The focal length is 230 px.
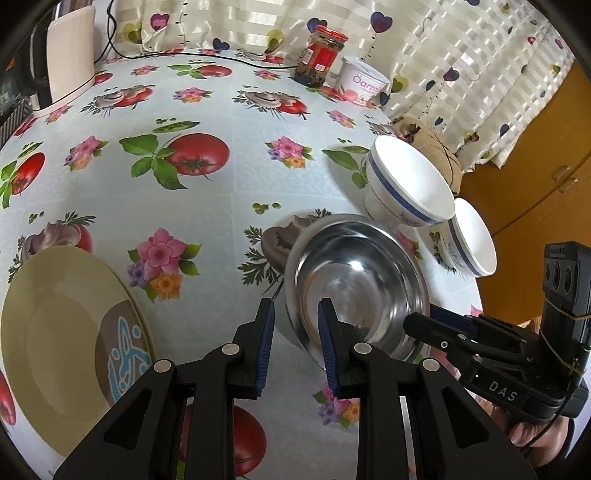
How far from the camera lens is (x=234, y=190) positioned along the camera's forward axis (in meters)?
0.197

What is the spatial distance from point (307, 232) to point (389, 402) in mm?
119

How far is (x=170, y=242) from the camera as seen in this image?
0.156 meters

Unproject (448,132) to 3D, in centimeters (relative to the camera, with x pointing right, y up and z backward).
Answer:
(62.5, 46.7, -67.4)

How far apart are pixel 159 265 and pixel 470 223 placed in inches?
14.85

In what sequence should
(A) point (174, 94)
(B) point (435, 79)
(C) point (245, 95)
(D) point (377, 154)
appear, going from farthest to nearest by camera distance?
(B) point (435, 79)
(C) point (245, 95)
(A) point (174, 94)
(D) point (377, 154)

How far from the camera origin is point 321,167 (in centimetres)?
25.3

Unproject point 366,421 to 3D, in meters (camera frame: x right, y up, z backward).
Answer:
(0.020, -0.048, -0.047)

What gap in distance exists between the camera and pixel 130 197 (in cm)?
15.7

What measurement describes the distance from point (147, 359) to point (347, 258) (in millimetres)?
158

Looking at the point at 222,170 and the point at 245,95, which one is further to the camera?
the point at 245,95

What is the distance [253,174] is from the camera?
0.697 ft

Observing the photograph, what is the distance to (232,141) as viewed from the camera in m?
0.225

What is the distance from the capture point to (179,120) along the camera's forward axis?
0.704 feet

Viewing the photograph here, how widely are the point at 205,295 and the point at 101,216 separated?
11.8 cm

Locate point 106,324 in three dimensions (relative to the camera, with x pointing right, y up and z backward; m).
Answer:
(-0.108, -0.044, -0.092)

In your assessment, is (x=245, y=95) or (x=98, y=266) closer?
(x=98, y=266)

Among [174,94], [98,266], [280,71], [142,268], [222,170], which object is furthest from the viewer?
[280,71]

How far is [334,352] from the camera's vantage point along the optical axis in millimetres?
77

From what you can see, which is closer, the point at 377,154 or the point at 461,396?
the point at 461,396

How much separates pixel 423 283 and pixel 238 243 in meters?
0.153

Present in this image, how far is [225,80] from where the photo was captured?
0.954ft
